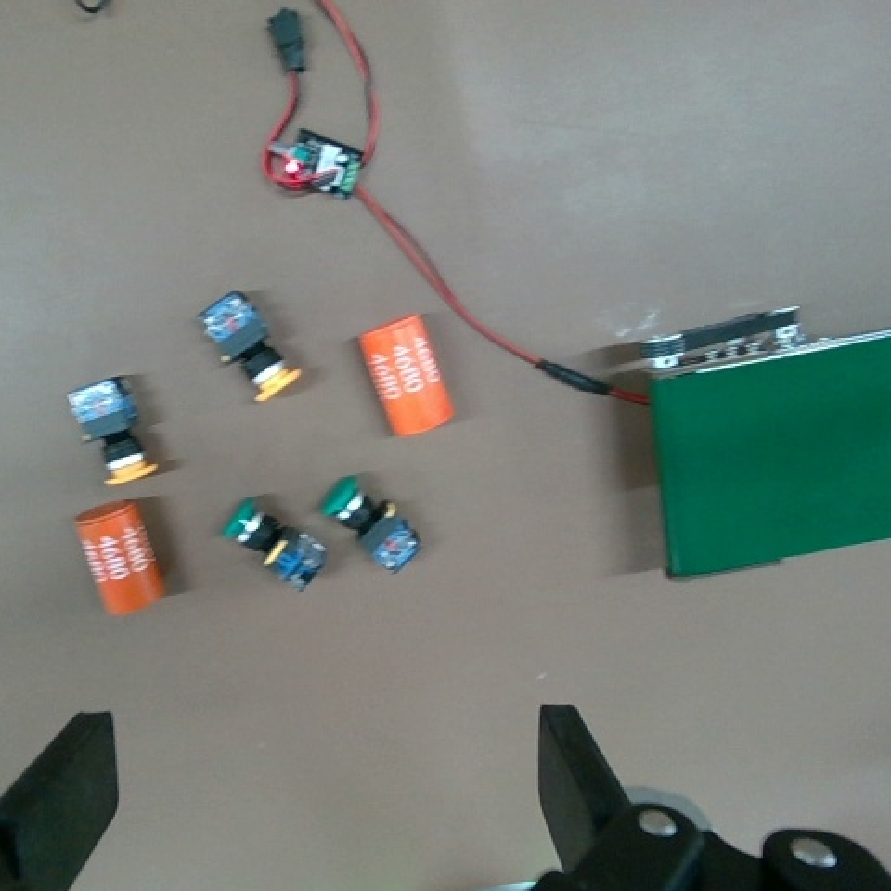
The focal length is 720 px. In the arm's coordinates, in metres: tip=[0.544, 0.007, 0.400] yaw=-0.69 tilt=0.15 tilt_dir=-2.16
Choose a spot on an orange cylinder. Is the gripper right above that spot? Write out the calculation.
Orange cylinder: pixel (398, 351)
Going straight down, the gripper lands at: (355, 409)
Error right in the image ≈ 0.032 m
Error up in the image ≈ 0.049 m
Image right, in the arm's axes = (cos(yaw), sin(yaw)) = (cos(-0.69), sin(-0.69)) = (0.771, -0.637)
Image up, in the arm's axes = (-sin(yaw), cos(yaw)) = (0.637, 0.771)
Move = error right × image right + error up × image up = 0.032 × (0.771, -0.637) + 0.049 × (0.637, 0.771) = (0.056, 0.017) m
Goal = tip + move = (0.544, 0.007) + (0.056, 0.017) = (0.600, 0.024) m
Distance to move = √(0.056² + 0.017²) = 0.059 m
Lined up (within 0.02 m)? 0.059 ≥ 0.02, so no
